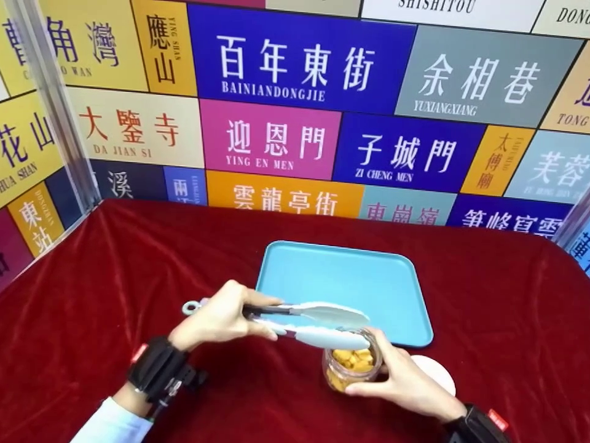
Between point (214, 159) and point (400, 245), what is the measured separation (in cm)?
46.4

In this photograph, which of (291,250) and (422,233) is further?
(422,233)

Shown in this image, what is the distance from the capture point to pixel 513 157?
70.8 centimetres

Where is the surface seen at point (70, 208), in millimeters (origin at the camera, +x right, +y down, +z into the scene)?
(-538, -30, 780)

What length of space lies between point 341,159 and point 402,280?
29.7cm

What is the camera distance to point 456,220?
0.808 m

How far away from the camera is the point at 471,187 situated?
755 millimetres

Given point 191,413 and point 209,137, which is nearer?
point 191,413

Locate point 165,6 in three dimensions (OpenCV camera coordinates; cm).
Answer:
(-22.8, -37.7, 57.6)

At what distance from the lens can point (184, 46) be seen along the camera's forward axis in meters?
0.615

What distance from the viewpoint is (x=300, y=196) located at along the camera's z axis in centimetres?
79.4

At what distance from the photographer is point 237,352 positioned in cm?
47.6

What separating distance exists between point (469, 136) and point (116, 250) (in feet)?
2.506

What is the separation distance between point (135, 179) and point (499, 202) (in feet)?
2.887

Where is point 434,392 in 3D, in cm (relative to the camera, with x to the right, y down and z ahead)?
(16.2, 19.8, 37.2)

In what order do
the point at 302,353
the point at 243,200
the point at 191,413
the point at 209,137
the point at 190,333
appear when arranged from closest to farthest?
the point at 190,333 < the point at 191,413 < the point at 302,353 < the point at 209,137 < the point at 243,200

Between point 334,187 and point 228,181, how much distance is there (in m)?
0.256

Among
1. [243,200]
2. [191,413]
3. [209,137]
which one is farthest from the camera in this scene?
[243,200]

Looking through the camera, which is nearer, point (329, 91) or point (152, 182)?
point (329, 91)

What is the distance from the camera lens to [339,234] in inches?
28.84

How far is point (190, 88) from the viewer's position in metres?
0.661

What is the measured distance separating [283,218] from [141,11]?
483 mm

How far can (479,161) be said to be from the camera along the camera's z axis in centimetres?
71.9
